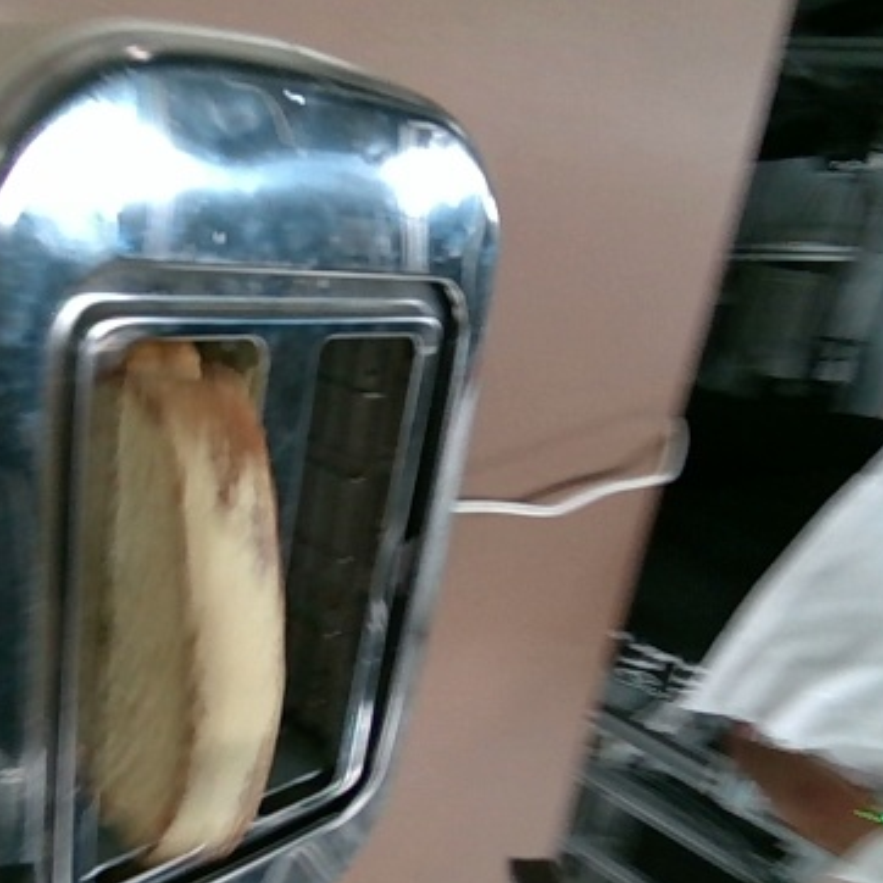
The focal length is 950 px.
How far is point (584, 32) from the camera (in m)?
0.51
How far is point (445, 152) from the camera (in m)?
0.22
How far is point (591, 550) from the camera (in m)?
0.73
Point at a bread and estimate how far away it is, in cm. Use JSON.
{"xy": [189, 684], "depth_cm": 17.7}
